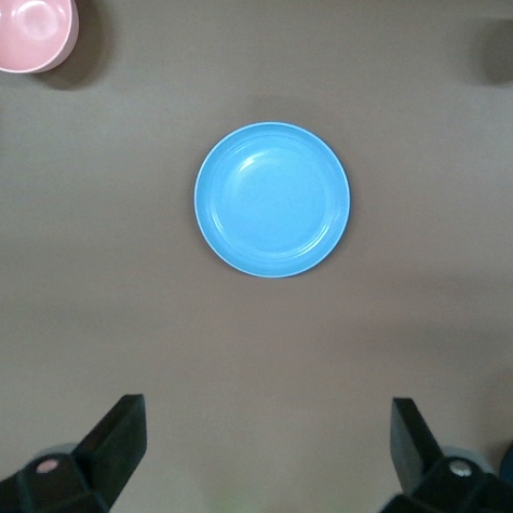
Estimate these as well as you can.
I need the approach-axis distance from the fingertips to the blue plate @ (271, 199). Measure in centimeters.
40.1 cm
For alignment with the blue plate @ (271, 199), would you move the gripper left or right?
left
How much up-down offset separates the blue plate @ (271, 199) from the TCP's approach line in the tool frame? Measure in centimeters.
8.8 cm up
